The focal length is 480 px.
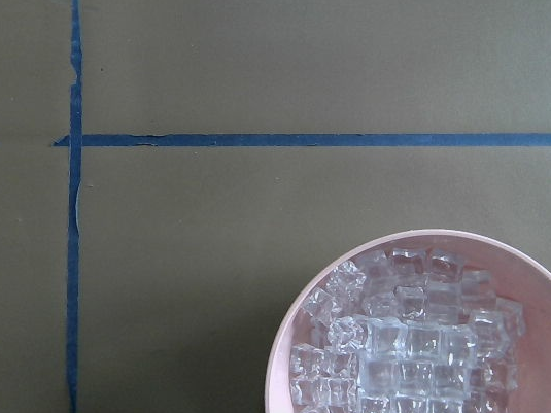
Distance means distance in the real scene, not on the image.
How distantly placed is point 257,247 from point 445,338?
0.152 meters

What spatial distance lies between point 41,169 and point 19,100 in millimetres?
60

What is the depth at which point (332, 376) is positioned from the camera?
33.4 centimetres

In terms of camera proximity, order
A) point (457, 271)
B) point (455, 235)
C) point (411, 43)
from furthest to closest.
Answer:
point (411, 43)
point (457, 271)
point (455, 235)

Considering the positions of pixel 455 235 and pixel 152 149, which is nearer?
pixel 455 235

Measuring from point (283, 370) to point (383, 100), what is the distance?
0.218 m

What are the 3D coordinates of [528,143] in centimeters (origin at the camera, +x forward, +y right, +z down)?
(37.6, 19.9, -4.9)

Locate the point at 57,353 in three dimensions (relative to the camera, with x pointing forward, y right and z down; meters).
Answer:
(0.390, -0.179, 0.120)

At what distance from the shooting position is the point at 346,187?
0.381 m

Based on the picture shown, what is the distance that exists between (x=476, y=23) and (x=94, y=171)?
32.8cm

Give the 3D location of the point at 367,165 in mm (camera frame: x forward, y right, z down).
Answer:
(380, 73, -33)

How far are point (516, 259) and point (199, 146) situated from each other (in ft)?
0.787

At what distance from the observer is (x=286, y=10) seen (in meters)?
0.378

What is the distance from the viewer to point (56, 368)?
39.0cm

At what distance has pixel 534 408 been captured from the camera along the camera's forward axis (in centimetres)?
33.3

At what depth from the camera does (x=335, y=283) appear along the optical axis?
0.324 metres

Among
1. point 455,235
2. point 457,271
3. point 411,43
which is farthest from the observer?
point 411,43

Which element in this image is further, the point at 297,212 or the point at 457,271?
the point at 297,212

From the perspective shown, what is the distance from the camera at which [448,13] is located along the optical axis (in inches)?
14.75

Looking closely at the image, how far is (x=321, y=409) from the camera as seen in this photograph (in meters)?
0.334

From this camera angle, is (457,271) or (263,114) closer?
(457,271)

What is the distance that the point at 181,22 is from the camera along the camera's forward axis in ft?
1.247

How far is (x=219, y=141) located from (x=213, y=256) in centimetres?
9.3
